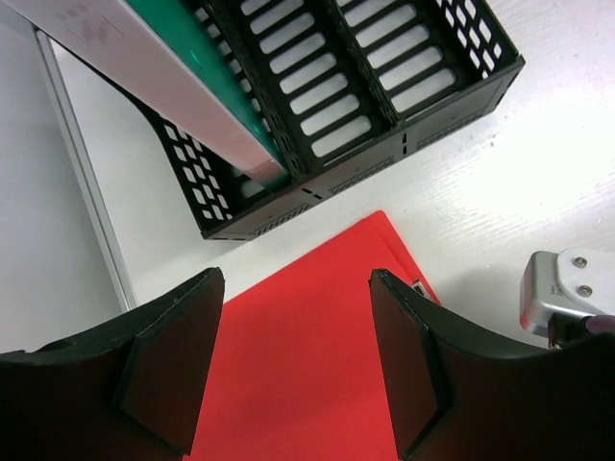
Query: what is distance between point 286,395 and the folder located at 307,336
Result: 0.059 m
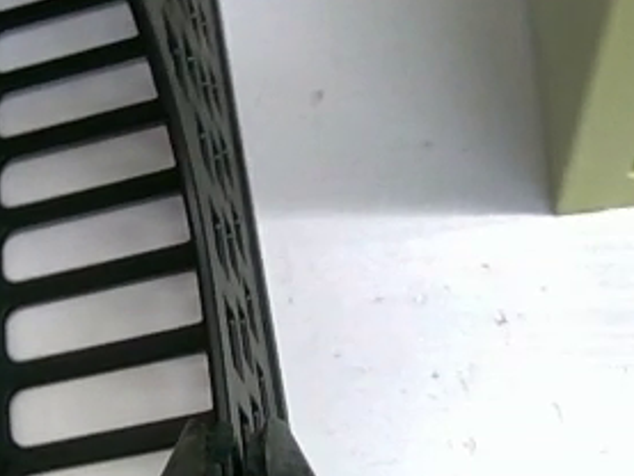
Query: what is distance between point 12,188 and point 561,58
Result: 0.155 m
